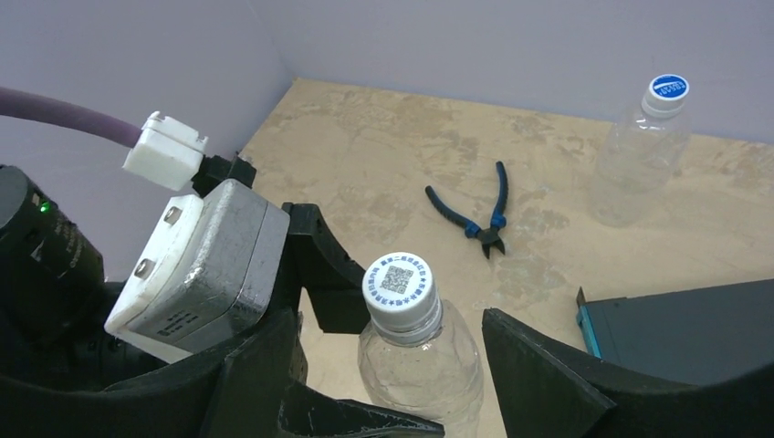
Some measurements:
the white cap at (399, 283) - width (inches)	1.1
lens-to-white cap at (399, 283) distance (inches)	6.2
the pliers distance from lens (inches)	20.3
